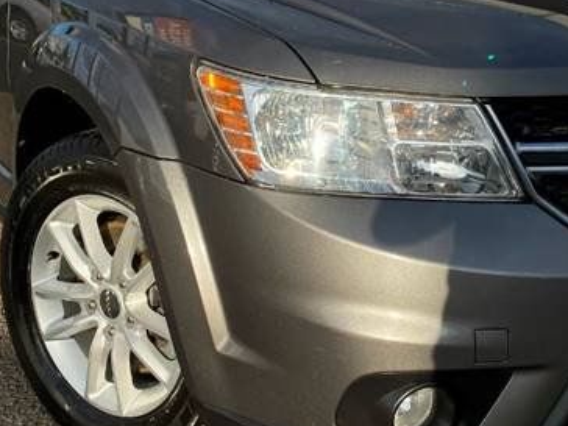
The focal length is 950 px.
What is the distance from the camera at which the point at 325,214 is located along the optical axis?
5.41 feet

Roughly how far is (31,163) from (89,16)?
0.42m

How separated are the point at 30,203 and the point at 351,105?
3.19ft

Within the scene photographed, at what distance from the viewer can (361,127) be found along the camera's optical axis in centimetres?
167

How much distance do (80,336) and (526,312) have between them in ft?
3.93

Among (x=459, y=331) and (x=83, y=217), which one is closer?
(x=459, y=331)

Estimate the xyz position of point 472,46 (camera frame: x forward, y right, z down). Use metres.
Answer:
(1.71, 0.35, -0.31)

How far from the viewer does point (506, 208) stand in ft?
5.41

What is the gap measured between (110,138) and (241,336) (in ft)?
1.75

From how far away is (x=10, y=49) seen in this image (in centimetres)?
265

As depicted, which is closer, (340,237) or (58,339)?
(340,237)

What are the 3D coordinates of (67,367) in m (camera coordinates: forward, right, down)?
(2.37, -0.51, 0.36)

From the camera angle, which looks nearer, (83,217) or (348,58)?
(348,58)

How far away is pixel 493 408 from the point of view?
1.68 meters

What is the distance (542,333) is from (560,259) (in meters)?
0.13

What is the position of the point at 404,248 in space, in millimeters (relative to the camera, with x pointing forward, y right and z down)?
(1611, 205, 61)

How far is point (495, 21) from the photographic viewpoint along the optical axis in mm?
1820

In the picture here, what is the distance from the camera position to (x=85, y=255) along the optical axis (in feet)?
7.50

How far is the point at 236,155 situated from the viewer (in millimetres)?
1729

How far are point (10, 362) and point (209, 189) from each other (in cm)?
133

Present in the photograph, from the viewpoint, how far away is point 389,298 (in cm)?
162
